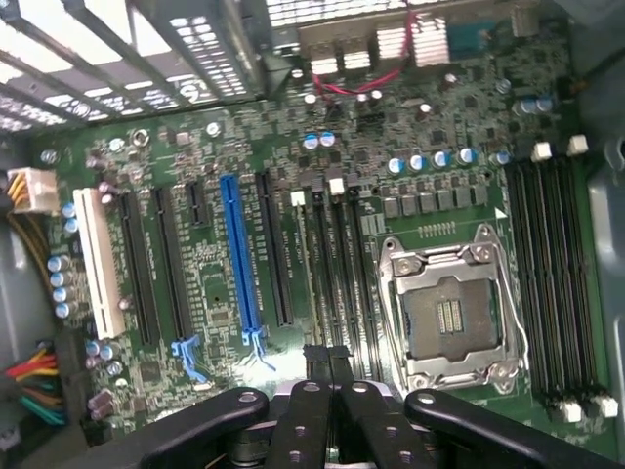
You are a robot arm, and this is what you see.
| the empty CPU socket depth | 8.9 inches |
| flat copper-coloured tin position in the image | Not in this picture |
